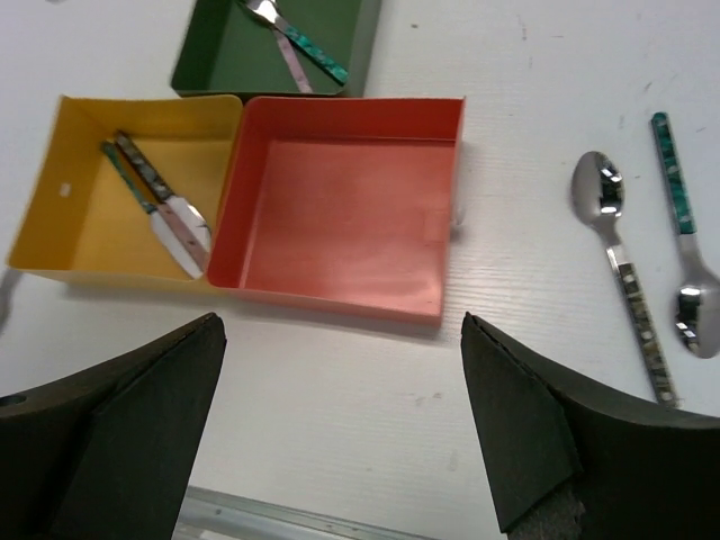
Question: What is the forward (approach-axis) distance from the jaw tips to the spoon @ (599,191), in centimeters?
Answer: About 20.3 centimeters, forward only.

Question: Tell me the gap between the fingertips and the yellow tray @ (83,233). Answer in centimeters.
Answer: Estimated at 44.0 centimeters.

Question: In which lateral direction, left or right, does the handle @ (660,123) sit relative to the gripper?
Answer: Right, no doubt.

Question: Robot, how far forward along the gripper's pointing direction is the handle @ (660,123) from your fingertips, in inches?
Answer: 10.5 inches.

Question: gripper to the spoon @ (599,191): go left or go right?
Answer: From what I can see, right.

